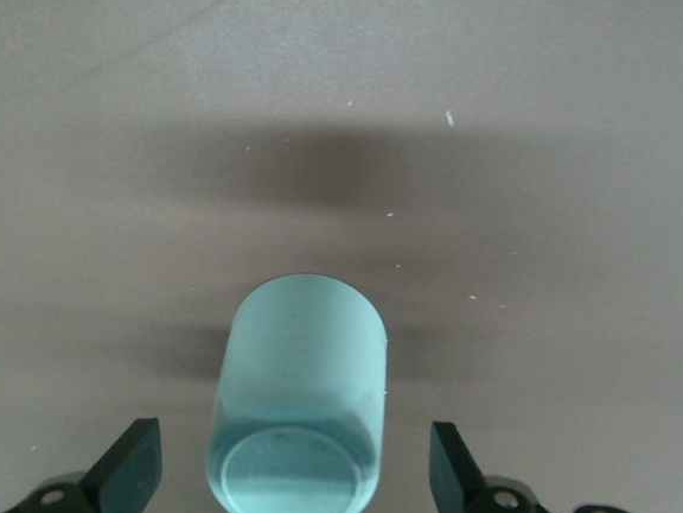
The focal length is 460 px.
pixel (x=371, y=336) distance from viewpoint: 19.6 centimeters
camera range to pixel (x=394, y=178): 19.2 centimeters
pixel (x=534, y=166) / pixel (x=152, y=342) distance: 18.9 centimeters
